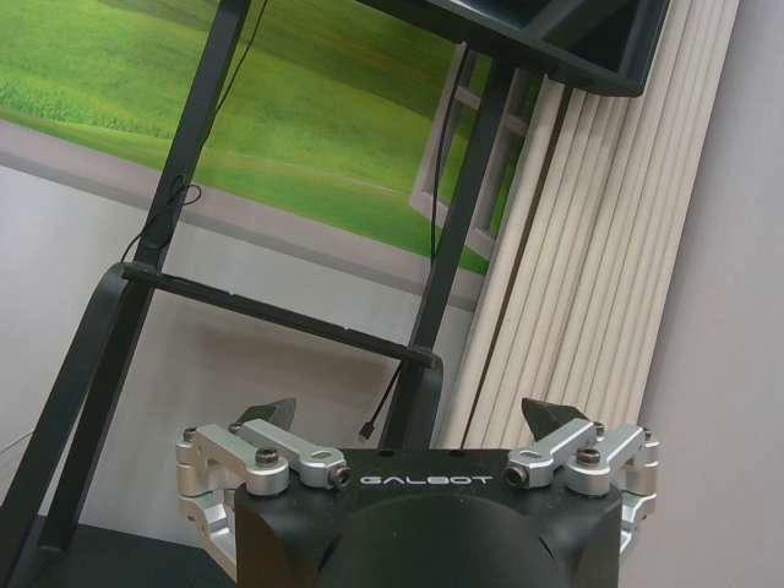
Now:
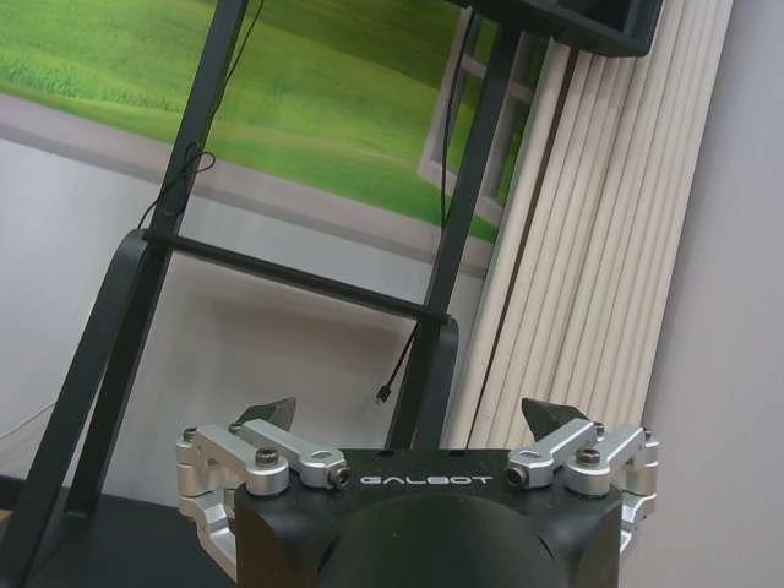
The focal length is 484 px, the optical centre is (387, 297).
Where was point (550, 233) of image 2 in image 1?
[540, 271]
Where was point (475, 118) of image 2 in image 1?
[467, 152]
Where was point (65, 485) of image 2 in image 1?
[41, 513]
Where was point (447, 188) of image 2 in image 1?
[438, 219]
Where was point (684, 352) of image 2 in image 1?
[671, 394]
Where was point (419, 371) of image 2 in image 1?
[403, 408]
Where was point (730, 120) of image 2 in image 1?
[723, 161]
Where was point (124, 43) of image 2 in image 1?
[116, 68]
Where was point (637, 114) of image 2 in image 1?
[630, 152]
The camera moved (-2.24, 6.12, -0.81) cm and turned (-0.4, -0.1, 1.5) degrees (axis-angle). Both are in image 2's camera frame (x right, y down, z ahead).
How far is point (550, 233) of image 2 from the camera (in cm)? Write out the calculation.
Match in image 1: (540, 271)
Lens distortion: small
Without the rotation = (540, 271) rotated by (0.4, 0.1, -1.5) degrees = (540, 264)
Shift in y = 264 - 233 = 31 px
Pixels from centre = 264 - 297 = -33 px
Depth = (focal length · move down - pixels from centre · move ahead) / shift = (484 · 6.12 - (-33) · (-0.81)) / 31 = (2962.08 - 26.73) / 31 = 2935.35 / 31 = 94.7 cm
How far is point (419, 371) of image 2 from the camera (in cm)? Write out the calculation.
Match in image 1: (403, 408)
Lens distortion: small
Without the rotation = (403, 408) rotated by (0.4, 0.1, -1.5) degrees = (407, 404)
Shift in y = 404 - 371 = 33 px
Pixels from centre = 404 - 297 = 107 px
Depth = (focal length · move down - pixels from centre · move ahead) / shift = (484 · 6.12 - 107 · (-0.81)) / 33 = (2962.08 - (-86.67)) / 33 = 3048.75 / 33 = 92.4 cm
